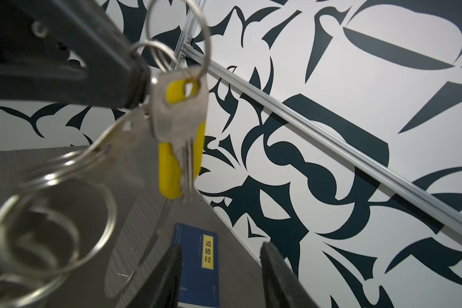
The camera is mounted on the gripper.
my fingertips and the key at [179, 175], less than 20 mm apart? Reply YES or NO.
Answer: NO.
